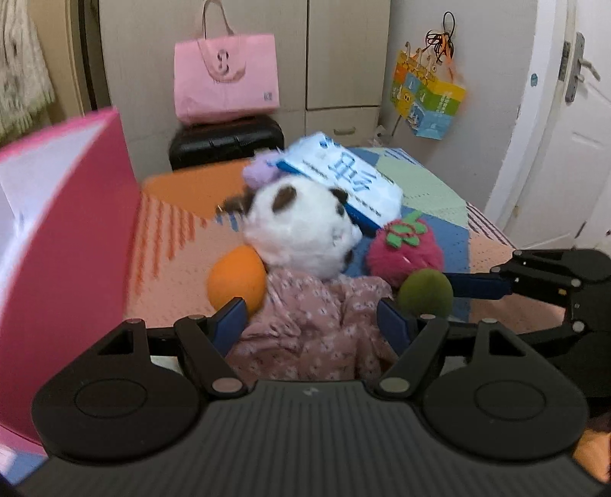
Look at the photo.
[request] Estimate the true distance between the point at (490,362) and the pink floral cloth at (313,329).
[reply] About 9.9 cm
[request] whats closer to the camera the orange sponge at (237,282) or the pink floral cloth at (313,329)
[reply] The pink floral cloth
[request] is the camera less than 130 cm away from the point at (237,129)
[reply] Yes
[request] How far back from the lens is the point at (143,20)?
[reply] About 57.6 cm
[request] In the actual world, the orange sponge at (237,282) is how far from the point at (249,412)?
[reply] About 12.6 cm
